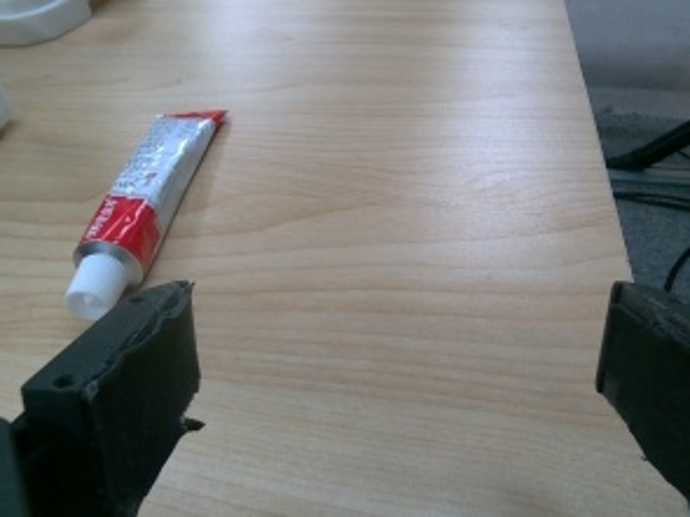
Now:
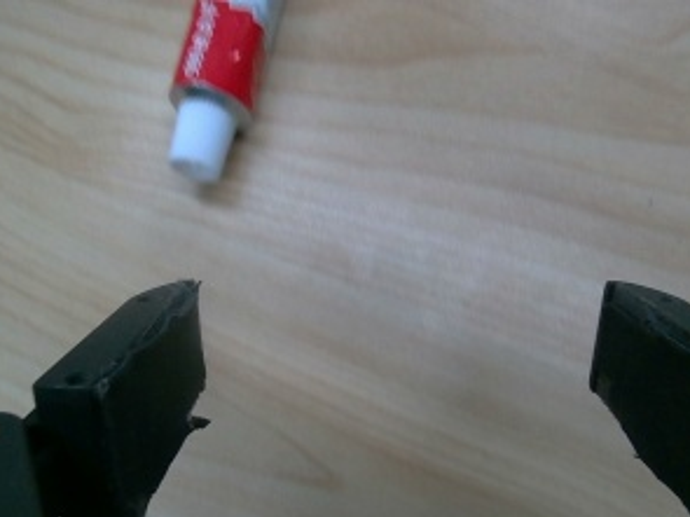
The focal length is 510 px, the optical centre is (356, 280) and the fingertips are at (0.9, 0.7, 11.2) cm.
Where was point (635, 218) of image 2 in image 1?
[478, 290]
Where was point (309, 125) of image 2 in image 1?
[196, 275]
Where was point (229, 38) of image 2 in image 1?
[125, 214]
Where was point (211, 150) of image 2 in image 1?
[103, 289]
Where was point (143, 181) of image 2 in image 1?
[47, 336]
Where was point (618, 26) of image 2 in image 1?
[431, 182]
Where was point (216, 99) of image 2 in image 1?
[111, 253]
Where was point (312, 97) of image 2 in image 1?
[198, 258]
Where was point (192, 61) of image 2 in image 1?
[93, 230]
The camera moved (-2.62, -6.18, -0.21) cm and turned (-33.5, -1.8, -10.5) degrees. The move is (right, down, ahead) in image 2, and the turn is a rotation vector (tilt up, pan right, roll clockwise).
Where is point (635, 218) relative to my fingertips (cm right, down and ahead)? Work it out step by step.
Match in image 1: (478, 290)
Lens distortion: small
Without the rotation = (478, 290) rotated by (33.5, 1.8, 10.5) degrees = (544, -12)
Shift in y = -12 - 218 = -230 px
Pixels from centre = -12 - 280 = -292 px
Depth = (focal length · move down - pixels from centre · move ahead) / shift = (510 · (-6.18) - (-292) · (-0.21)) / (-230) = (-3151.8 - 61.32) / (-230) = -3213.12 / (-230) = 14.0 cm
Right of the camera = (x - centre x) · depth / focal length = (635 - 356) · 14.0 / 510 = 7.7 cm
Down from the camera = (y - centre y) · depth / focal length = (218 - 280) · 14.0 / 510 = -1.7 cm
Offset = (right, down, depth) - fingertips = (7.7, -1.7, 14.0) - (0.9, 0.7, 11.2) = (6.8, -2.4, 2.8) cm
If I closed now, would that point be between the fingertips? no
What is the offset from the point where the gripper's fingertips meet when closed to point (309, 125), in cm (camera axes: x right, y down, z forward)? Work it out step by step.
Match in image 1: (196, 275)
Lens distortion: small
Without the rotation = (196, 275) rotated by (33.5, 1.8, 10.5) degrees = (216, -99)
Shift in y = -99 - 125 = -224 px
Pixels from centre = -99 - 280 = -379 px
Depth = (focal length · move down - pixels from centre · move ahead) / shift = (510 · (-6.18) - (-379) · (-0.21)) / (-224) = (-3151.8 - 79.59) / (-224) = -3231.39 / (-224) = 14.4 cm
Right of the camera = (x - centre x) · depth / focal length = (309 - 356) · 14.4 / 510 = -1.3 cm
Down from the camera = (y - centre y) · depth / focal length = (125 - 280) · 14.4 / 510 = -4.4 cm
Offset = (right, down, depth) - fingertips = (-1.3, -4.4, 14.4) - (0.9, 0.7, 11.2) = (-2.2, -5.1, 3.2) cm
If I closed now, would that point be between the fingertips? no
